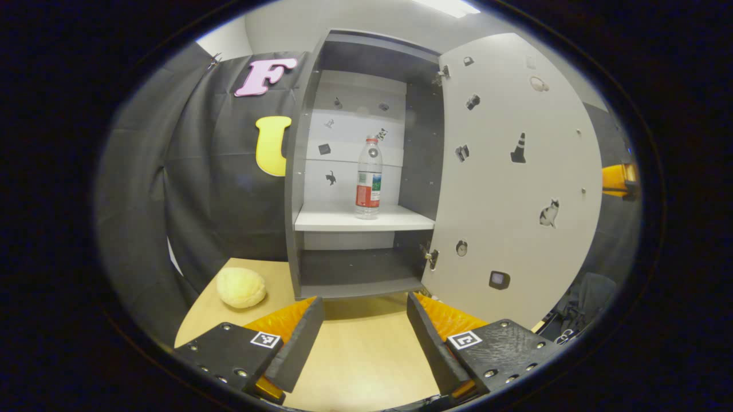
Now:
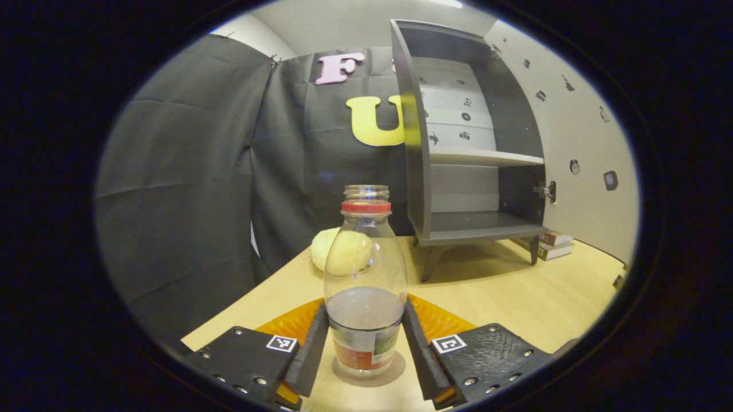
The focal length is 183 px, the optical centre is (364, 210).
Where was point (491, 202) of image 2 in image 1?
[385, 240]
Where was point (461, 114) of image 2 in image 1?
[369, 149]
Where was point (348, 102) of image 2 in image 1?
[258, 121]
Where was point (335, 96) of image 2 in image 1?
[248, 113]
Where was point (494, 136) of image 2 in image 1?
[400, 176]
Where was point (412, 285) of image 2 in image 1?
hidden
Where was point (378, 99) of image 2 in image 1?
[289, 120]
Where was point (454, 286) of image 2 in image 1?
[330, 327]
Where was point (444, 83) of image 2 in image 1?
[363, 108]
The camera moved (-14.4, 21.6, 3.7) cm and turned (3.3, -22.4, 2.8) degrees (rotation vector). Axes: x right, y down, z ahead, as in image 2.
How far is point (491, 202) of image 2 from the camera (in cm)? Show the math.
In image 1: (385, 240)
Lens distortion: too large to triangulate
Estimated depth ≈ 62.6 cm
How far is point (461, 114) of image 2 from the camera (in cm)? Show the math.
In image 1: (369, 149)
Lens distortion: too large to triangulate
Estimated depth ≈ 57.1 cm
